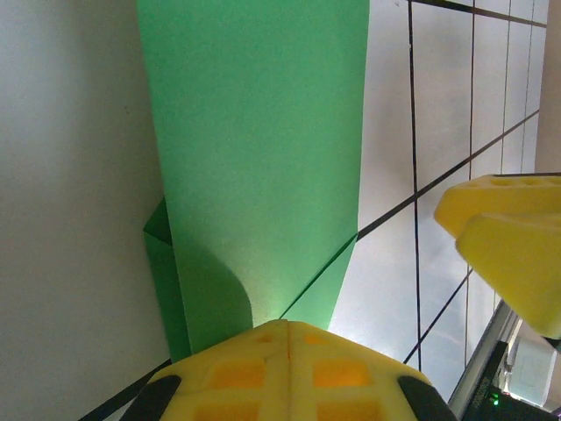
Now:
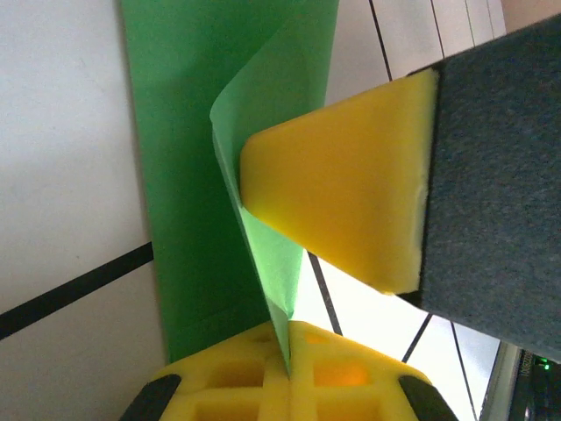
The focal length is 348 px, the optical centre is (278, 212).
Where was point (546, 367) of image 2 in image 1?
[495, 402]
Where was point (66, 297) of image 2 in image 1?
[119, 403]
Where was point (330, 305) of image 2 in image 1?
hidden
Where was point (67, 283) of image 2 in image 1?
[122, 392]
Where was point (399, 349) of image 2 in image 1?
hidden
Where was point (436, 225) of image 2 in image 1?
out of view
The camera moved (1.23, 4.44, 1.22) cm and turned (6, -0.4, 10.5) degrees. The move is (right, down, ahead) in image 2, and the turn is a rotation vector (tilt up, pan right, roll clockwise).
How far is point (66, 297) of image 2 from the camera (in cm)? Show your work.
In image 1: (119, 403)
Lens distortion: small
Without the rotation = (119, 403) rotated by (-6, 0.4, -10.5) degrees = (154, 481)
Disparity in y = 481 - 297 = 184 px
Pixels from centre = 481 - 212 = 269 px
Depth = (focal length × move down - pixels from centre × move ahead) / disparity = (348 × 4.44 - 269 × 1.22) / 184 = (1545.12 - 328.18) / 184 = 1216.94 / 184 = 6.6 cm
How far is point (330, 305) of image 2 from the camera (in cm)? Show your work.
In image 1: hidden, so can't triangulate
Depth ≈ 12.4 cm
